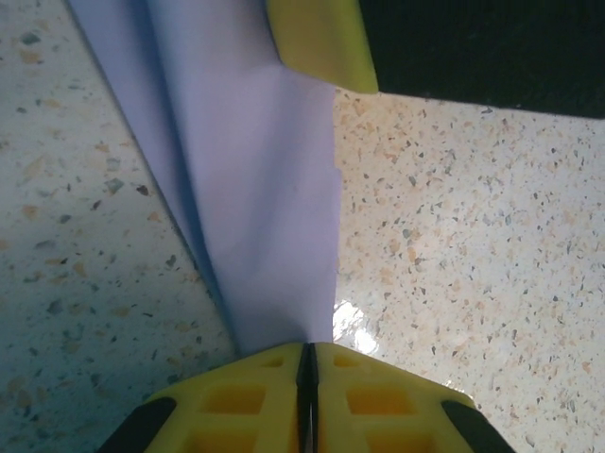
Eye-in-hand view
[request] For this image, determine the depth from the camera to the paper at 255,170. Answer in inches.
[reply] 3.6 inches
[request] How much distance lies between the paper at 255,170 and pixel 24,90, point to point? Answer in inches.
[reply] 1.9 inches
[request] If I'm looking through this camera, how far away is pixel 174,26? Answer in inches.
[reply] 3.2 inches
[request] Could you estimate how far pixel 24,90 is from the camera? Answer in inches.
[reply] 2.8 inches
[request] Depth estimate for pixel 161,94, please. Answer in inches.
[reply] 3.2 inches
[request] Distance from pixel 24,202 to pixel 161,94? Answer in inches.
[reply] 1.4 inches
